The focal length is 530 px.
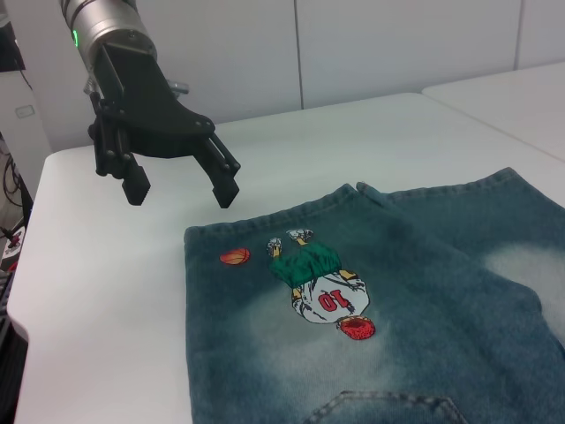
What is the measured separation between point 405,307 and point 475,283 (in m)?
0.059

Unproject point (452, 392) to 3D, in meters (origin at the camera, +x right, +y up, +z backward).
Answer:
(0.103, -0.113, -0.339)

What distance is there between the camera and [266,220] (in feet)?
1.797

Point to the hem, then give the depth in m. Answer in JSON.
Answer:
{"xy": [212, 230], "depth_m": 0.537}

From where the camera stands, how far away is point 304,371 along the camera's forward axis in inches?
14.31

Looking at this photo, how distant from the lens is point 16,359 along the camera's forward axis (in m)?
0.414

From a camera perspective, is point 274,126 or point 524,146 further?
point 274,126

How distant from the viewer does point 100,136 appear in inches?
15.66

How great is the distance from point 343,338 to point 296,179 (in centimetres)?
27.9

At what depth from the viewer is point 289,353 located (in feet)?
1.242

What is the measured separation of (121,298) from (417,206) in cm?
29.4

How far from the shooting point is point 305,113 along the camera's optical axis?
2.781 ft

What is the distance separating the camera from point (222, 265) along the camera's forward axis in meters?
0.480

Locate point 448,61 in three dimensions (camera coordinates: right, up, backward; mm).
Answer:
(267, 254, -899)

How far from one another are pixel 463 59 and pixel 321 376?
714 mm

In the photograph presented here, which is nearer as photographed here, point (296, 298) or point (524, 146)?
point (296, 298)

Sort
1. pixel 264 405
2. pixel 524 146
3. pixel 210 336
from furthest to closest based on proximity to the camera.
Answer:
pixel 524 146
pixel 210 336
pixel 264 405

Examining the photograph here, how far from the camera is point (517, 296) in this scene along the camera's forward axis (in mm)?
400
